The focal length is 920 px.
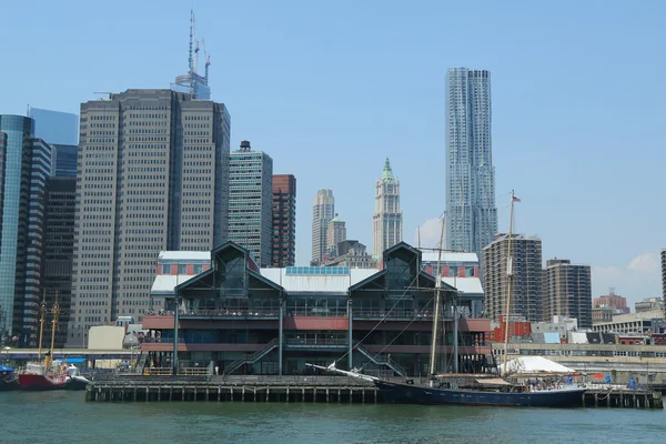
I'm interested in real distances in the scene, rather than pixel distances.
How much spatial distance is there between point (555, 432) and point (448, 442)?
12.8m

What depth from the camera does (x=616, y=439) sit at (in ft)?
249

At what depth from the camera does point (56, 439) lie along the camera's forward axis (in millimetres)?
72250

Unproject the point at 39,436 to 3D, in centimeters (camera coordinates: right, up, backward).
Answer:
(-2357, -1724, -7381)

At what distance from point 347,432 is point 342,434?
146cm

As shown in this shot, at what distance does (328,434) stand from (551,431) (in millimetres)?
19933

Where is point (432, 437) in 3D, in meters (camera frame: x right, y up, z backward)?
(8.02, -17.44, -74.25)

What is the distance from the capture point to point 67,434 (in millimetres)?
74938

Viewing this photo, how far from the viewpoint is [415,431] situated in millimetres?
78375

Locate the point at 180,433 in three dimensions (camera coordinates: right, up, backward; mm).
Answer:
(-12471, -17278, -75125)

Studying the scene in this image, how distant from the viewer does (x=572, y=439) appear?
246 feet

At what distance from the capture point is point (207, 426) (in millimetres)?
79438

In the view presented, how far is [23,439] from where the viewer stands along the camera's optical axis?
7238cm

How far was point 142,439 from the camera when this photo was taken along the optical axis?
71.8m

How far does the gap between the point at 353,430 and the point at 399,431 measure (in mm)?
3875

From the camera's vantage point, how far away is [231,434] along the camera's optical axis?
7462 centimetres
